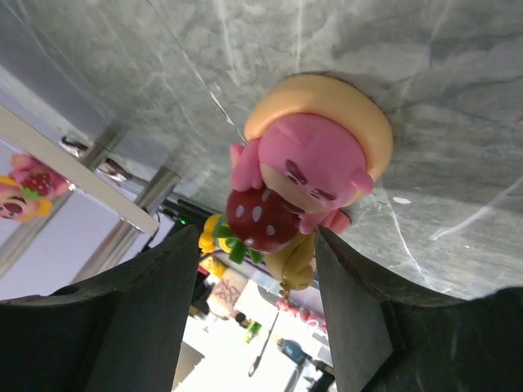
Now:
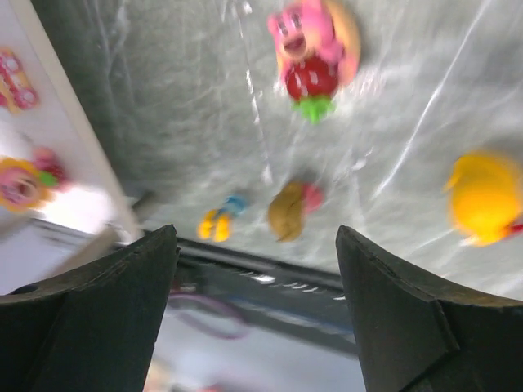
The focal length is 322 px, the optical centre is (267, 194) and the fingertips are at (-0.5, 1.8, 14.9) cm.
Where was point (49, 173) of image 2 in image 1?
[27, 187]
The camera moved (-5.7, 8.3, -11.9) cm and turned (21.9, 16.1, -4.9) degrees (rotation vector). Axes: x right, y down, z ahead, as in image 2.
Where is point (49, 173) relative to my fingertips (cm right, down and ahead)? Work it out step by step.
Match in image 1: (27, 187)
Lens distortion: small
Corrected for the turn = (27, 187) rotated by (-21.9, -16.1, 4.9) degrees = (-187, 301)
Disparity in x = -187 - 49 = -236 px
Pixels from centre = -187 - 267 = -454 px
Depth = (focal length * move right - pixels from centre * move ahead) / disparity = (322 * (-5.7) - (-454) * (-11.9)) / (-236) = (-1835.4 - 5402.6) / (-236) = -7238 / (-236) = 30.7 cm
Right of the camera: about -21.1 cm
Down from the camera: about -2.0 cm
From the fingertips = (right, down, depth) - fingertips = (-21.1, -2.0, 30.7) - (-0.5, 1.8, 14.9) = (-20.6, -3.8, 15.8) cm
If I closed now, would that point be between the fingertips? no
